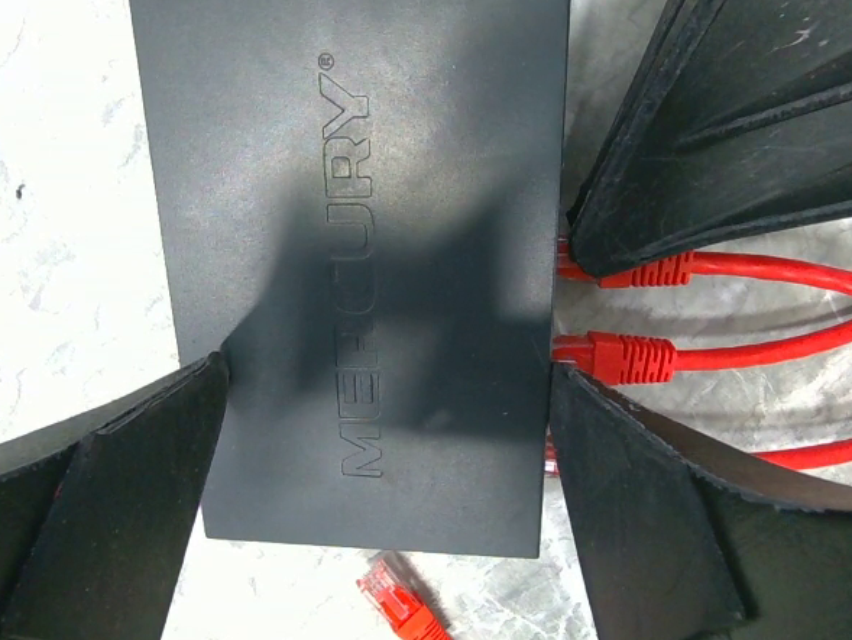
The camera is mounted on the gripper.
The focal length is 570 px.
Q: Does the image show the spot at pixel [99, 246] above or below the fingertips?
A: above
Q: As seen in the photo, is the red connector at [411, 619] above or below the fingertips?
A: below
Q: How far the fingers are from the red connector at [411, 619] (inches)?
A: 4 in
